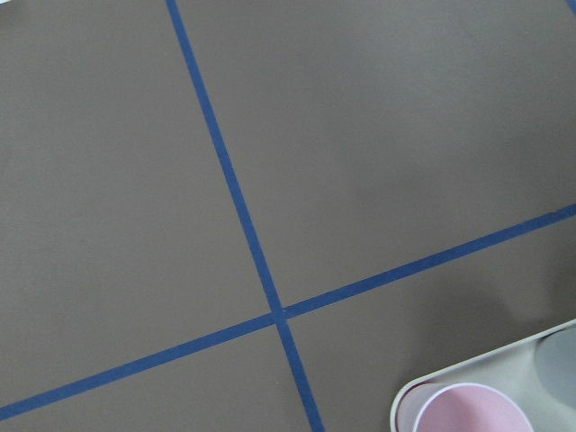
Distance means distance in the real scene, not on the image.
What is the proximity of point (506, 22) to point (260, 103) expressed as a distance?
264 millimetres

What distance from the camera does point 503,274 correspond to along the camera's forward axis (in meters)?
0.35

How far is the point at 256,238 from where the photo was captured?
382 mm

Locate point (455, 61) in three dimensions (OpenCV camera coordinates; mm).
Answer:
(167, -157, 417)

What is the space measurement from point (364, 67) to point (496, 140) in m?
0.15

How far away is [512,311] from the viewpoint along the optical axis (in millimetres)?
344

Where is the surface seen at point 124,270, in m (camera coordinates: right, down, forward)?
(-0.150, 0.048, 0.384)

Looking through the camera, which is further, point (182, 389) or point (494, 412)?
point (182, 389)

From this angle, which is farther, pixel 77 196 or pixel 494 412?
pixel 77 196

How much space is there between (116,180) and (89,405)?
0.670ft

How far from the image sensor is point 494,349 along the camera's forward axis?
1.105 ft

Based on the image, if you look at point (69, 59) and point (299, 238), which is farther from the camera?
point (69, 59)

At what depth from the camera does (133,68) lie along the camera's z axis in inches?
17.71

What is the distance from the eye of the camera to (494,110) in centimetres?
39.8

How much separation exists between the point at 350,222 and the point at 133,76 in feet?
0.92

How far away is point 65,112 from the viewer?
17.35 inches

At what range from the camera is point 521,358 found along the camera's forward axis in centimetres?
33.1
